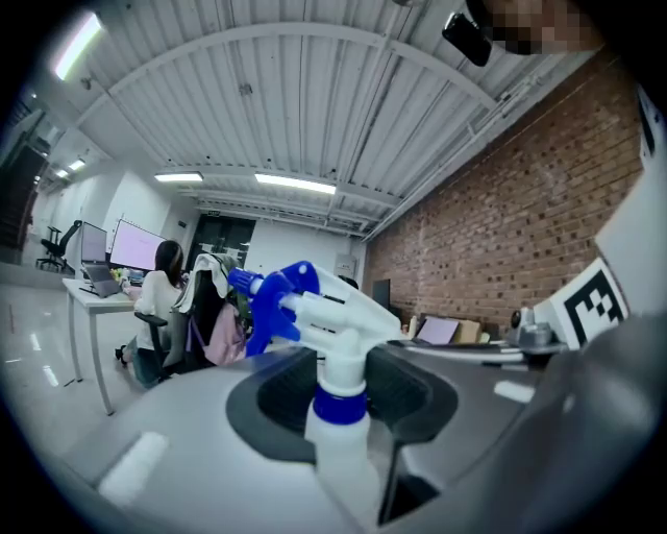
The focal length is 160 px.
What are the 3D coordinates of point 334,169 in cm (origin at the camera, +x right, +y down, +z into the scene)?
(-3.7, -137.0, 203.7)

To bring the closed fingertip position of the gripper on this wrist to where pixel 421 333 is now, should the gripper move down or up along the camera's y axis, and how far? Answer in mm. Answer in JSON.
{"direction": "down", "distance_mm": 467}

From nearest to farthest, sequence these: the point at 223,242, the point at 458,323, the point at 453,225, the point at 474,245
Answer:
the point at 458,323 < the point at 474,245 < the point at 453,225 < the point at 223,242

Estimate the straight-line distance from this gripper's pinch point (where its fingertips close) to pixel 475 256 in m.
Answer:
1.431

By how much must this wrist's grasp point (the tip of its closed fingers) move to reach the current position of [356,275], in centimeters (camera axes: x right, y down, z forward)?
(45.6, 17.5, 345.5)

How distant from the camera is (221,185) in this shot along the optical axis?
238.9 cm

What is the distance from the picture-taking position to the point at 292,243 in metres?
3.491

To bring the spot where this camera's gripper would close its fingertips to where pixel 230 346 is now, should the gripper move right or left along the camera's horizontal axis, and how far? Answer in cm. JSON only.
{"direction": "left", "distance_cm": 64.1}

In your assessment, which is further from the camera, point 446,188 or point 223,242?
point 223,242

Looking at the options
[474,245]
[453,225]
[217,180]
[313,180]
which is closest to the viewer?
[474,245]

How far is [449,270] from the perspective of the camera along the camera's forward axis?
4.167ft

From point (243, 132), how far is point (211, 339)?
7.157 ft

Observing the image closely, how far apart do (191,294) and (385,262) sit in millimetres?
2508

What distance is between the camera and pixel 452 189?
1311 millimetres

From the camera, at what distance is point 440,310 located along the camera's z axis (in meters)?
1.281

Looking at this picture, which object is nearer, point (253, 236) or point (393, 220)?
point (393, 220)

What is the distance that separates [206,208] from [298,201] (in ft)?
7.191

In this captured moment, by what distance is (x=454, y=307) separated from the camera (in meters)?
1.129

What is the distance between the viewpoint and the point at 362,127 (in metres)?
1.350

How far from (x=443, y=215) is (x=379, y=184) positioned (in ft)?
3.782

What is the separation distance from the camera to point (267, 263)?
334.1 centimetres

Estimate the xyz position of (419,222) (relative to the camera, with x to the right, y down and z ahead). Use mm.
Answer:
(1055, -551, 1841)

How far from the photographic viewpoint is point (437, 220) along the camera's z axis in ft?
4.996

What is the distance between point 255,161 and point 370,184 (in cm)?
173.5

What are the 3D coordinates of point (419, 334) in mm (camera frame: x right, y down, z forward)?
(645, 533, 1092)

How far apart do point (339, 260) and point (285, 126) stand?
267.6 cm

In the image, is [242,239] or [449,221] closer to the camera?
[449,221]
